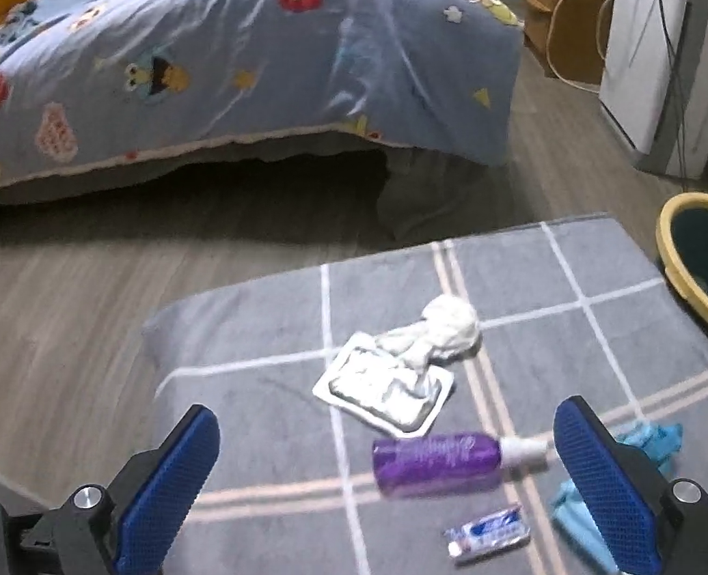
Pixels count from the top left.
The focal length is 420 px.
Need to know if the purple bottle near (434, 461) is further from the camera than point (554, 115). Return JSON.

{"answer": false}

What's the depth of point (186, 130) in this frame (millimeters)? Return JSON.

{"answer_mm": 715}

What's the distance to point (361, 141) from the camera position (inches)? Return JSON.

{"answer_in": 28}

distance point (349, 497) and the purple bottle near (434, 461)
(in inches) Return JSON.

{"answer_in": 3}

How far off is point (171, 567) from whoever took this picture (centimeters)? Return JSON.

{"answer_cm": 24}

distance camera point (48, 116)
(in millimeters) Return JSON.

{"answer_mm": 720}

